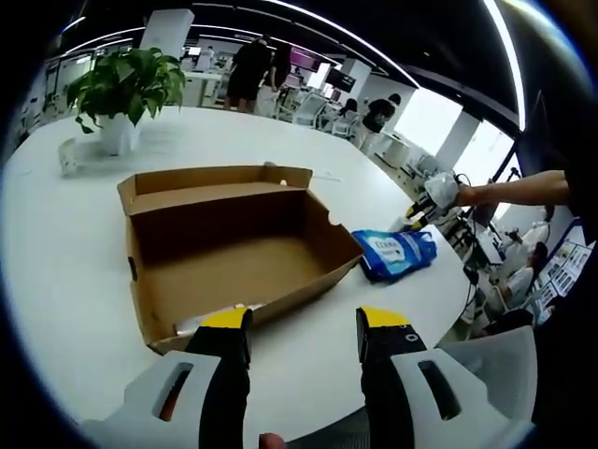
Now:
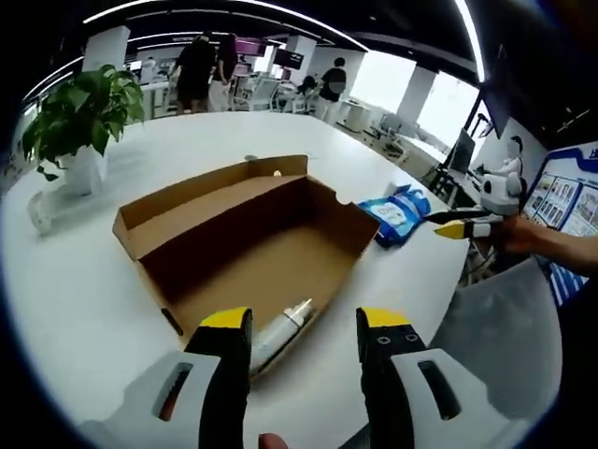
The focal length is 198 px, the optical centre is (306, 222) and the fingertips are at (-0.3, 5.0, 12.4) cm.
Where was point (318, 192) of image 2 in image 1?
[312, 207]
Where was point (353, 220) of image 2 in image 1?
[338, 242]
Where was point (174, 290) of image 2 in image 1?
[152, 256]
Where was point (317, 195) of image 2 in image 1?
[310, 210]
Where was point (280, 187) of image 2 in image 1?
[277, 193]
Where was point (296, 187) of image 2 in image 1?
[292, 197]
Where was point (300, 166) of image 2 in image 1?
[304, 179]
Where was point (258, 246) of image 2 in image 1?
[244, 243]
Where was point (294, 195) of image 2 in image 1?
[289, 205]
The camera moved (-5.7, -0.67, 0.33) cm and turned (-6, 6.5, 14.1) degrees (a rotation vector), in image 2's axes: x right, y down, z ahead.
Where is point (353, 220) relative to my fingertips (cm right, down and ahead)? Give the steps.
Match in image 1: (338, 242)
Lens distortion: small
With the camera's turn undone = (338, 242) rotated by (6, -6.5, -14.1) degrees = (317, 216)
Parallax in x = 317 - 353 = -36 px
Pixels from centre = 317 - 306 = 11 px
Depth = (focal length * move right - pixels from centre * move ahead) / parallax = (198 * (-5.7) - 11 * 0.33) / (-36) = (-1128.6 - 3.63) / (-36) = -1132.23 / (-36) = 31.5 cm
Right of the camera ~ 7.7 cm
Down from the camera ~ -0.4 cm
Offset = (right, down, depth) - fingertips = (7.7, -0.4, 31.5) - (-0.3, 5.0, 12.4) = (8.0, -5.4, 19.1) cm
Is that point where the fingertips would close? no
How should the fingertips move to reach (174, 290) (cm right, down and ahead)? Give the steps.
Match in image 1: (152, 256)
Lens distortion: too large to triangulate
Depth ~ 20.0 cm
Right of the camera ~ -16.8 cm
Down from the camera ~ 8.6 cm
Offset = (right, down, depth) - fingertips = (-16.8, 8.6, 20.0) - (-0.3, 5.0, 12.4) = (-16.5, 3.6, 7.6) cm
Is that point where the fingertips would close? no
